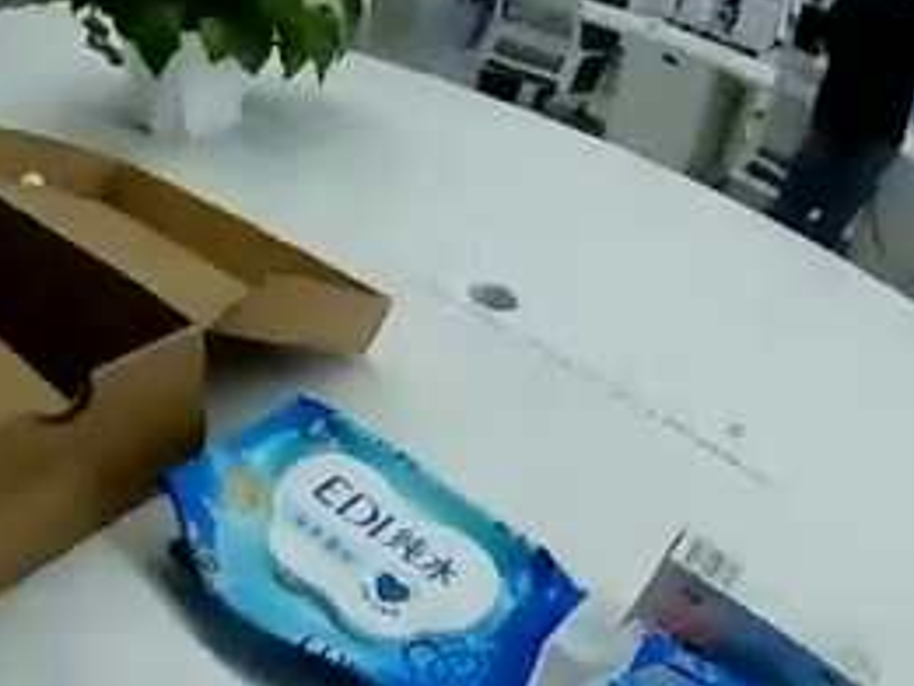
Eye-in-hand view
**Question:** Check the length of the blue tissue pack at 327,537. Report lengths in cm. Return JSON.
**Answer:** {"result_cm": 17.0}

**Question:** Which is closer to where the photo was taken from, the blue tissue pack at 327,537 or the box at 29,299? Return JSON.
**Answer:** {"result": "blue tissue pack"}

